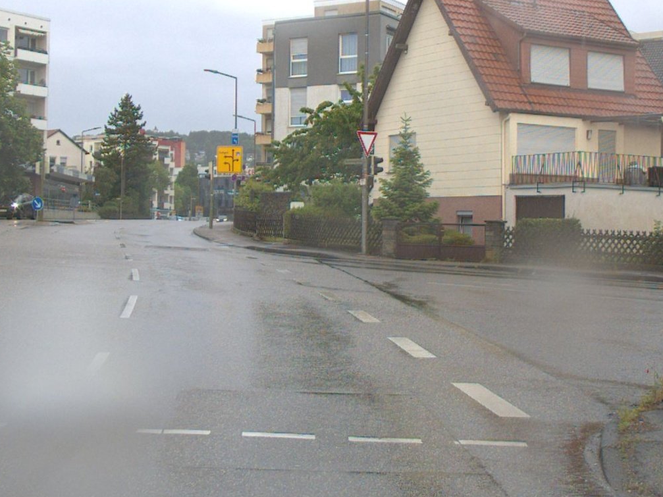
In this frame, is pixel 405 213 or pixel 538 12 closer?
pixel 405 213

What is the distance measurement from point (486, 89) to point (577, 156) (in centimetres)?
386

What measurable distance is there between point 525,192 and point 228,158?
32370 millimetres

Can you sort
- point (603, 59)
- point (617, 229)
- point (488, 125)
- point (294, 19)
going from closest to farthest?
point (617, 229), point (488, 125), point (603, 59), point (294, 19)

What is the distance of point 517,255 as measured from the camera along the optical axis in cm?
2921

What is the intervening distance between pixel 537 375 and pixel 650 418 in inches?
103

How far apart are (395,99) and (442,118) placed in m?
2.97

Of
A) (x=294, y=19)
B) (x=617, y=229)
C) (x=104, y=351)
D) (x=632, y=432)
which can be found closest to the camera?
(x=632, y=432)

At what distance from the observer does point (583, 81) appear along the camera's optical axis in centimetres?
3505

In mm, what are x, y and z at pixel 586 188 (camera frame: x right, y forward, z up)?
(7223, 30244, 1625)

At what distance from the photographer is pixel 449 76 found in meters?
35.1

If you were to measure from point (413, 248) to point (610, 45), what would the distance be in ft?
34.7

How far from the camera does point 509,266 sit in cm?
2684

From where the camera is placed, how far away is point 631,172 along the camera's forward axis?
35.2 metres

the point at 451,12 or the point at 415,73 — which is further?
the point at 415,73

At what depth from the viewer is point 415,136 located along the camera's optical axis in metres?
36.9

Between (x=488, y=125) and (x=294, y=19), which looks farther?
(x=294, y=19)

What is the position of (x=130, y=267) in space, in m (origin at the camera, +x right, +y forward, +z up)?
(-4.27, 22.56, -0.39)

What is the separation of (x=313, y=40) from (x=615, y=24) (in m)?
27.7

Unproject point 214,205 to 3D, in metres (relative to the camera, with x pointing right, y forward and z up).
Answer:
(-6.86, 62.16, 2.38)

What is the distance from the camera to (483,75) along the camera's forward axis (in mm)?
33126

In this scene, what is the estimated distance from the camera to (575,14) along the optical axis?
1478 inches

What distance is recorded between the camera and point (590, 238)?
2731 centimetres
